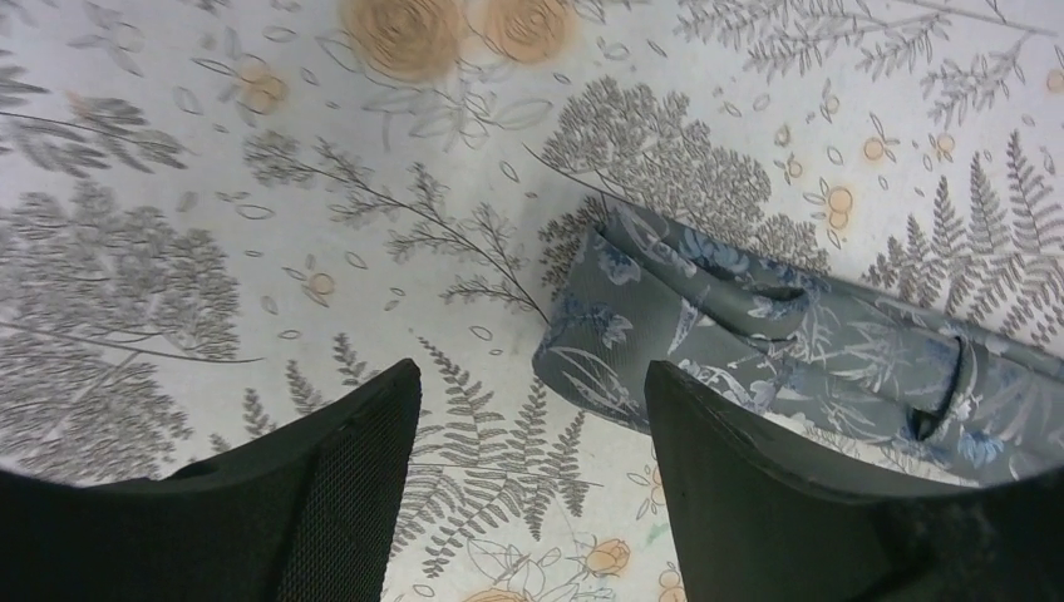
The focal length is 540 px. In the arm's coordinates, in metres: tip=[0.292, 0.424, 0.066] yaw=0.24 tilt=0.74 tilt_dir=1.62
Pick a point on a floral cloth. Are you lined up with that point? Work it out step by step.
Floral cloth: pixel (814, 350)
Going straight down, the gripper lands at: (511, 333)
Offset right in the image: about 0.119 m
Offset up in the image: about -0.010 m
Image right, in the arm's axes = (cos(yaw), sin(yaw)) = (cos(0.24), sin(0.24)) = (0.971, 0.238)
Image up, in the arm's axes = (-sin(yaw), cos(yaw)) = (-0.238, 0.971)
Move = offset right * image right + offset up * image up = 0.119 * (0.971, 0.238) + (-0.010) * (-0.238, 0.971) = (0.118, 0.019) m
Target = tip + move = (0.292, 0.424) + (0.118, 0.019) = (0.410, 0.443) m
Length of the move = sqrt(0.118^2 + 0.019^2) = 0.120 m
Lined up (within 0.02 m)? 0.120 >= 0.02, so no
